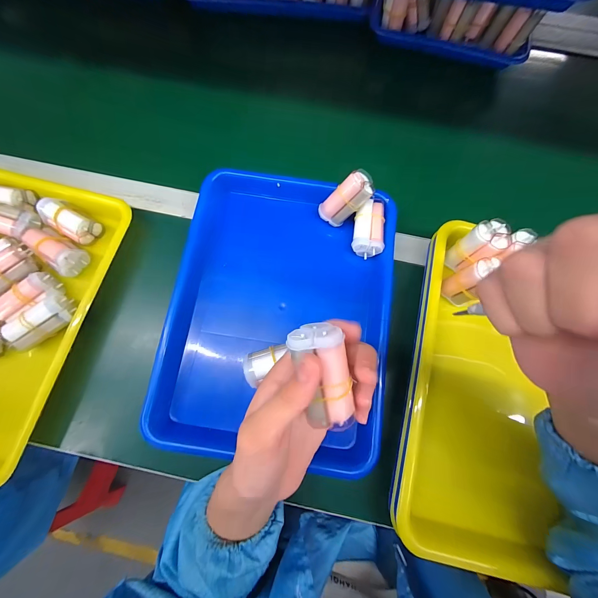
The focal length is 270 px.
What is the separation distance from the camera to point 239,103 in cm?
63.8

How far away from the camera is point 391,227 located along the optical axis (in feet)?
1.088

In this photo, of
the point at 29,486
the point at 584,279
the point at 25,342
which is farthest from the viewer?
the point at 29,486

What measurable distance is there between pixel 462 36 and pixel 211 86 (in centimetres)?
49.8

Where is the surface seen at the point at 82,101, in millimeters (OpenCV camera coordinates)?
(-560, -511, 689)

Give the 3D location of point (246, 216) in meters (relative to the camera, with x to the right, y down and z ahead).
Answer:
(-0.069, -0.107, 0.348)

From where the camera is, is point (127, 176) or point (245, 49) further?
point (127, 176)

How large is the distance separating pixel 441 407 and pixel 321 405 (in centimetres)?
21.0

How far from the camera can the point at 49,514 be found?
1.981 ft

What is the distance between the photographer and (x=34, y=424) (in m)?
0.292

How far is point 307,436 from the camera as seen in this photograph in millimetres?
208

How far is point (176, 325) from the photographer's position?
30.4 centimetres

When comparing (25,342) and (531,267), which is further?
(25,342)

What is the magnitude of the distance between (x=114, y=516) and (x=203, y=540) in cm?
106.9

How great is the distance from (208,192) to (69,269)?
190mm

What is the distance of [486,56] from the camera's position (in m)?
0.430

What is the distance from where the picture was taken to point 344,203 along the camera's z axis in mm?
314

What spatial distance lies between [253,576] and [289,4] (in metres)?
0.771

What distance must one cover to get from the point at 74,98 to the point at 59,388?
2.590 feet

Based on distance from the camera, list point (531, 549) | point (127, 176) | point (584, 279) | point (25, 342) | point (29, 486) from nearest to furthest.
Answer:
point (584, 279) → point (531, 549) → point (25, 342) → point (29, 486) → point (127, 176)

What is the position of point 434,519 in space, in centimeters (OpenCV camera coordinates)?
(14.2, 23.0, 27.8)

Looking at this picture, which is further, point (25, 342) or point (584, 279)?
point (25, 342)

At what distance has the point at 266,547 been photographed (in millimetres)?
228
